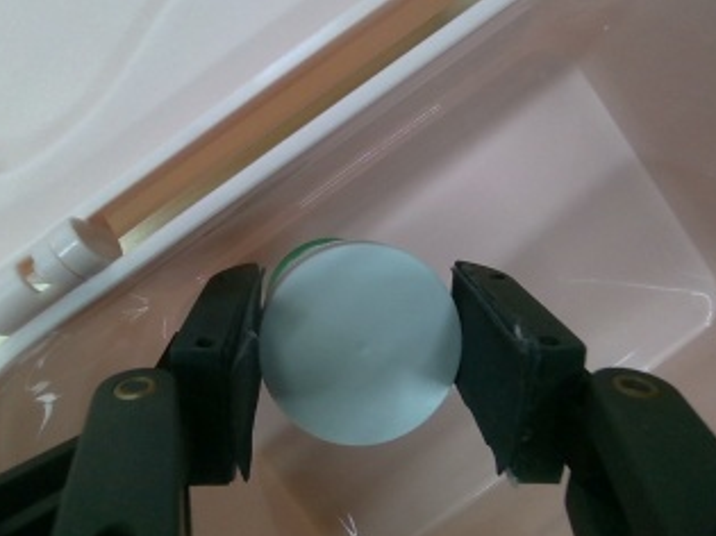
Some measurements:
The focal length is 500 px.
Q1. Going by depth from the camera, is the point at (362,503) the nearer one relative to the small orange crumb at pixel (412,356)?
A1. small orange crumb not visible

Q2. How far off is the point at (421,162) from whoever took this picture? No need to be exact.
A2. 207 mm

